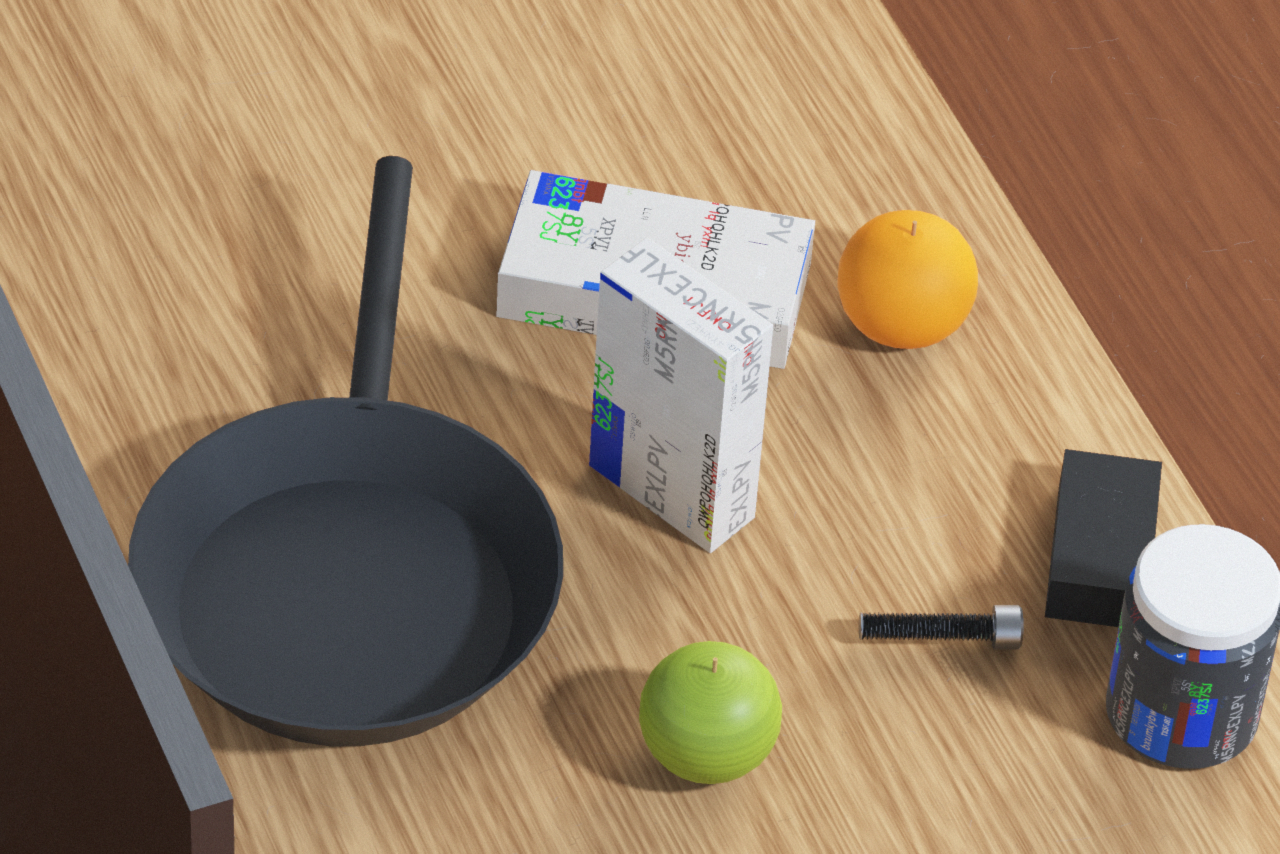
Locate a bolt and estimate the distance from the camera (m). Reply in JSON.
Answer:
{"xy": [948, 626], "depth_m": 2.809}

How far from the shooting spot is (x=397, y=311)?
2.971 meters

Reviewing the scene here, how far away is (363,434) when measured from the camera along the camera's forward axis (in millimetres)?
2868

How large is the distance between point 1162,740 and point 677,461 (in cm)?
31.3

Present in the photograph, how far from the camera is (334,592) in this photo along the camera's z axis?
2821mm

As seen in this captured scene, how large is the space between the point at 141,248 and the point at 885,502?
0.472 m

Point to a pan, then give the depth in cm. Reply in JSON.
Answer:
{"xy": [349, 547], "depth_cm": 284.4}

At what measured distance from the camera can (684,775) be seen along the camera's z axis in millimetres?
2723

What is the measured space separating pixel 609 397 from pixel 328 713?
24.4 centimetres

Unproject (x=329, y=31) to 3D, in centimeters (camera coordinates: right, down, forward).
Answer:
(-19.2, -24.4, 312.5)

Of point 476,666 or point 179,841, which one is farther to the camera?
point 476,666

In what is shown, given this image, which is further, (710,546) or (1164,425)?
(1164,425)

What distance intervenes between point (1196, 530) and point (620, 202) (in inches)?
17.49

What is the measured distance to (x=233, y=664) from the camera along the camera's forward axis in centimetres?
278.4

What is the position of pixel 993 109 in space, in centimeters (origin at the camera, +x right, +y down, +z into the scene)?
(29.3, -26.3, 419.4)

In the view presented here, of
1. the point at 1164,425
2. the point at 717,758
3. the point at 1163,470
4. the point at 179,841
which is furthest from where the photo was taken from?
the point at 1164,425

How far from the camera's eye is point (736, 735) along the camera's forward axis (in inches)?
106.37

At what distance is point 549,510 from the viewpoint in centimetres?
281.4

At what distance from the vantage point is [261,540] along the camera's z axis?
9.331ft
